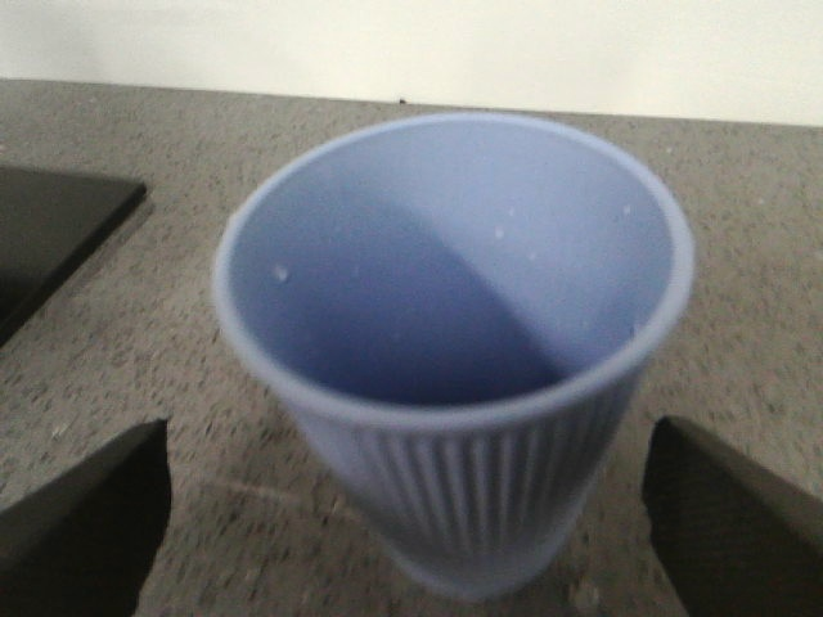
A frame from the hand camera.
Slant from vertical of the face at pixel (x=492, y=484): 5°
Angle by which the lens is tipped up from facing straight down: 44°
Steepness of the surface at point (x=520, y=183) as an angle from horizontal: 77°
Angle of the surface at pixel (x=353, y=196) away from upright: 13°
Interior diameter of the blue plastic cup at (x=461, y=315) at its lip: 3.0 inches
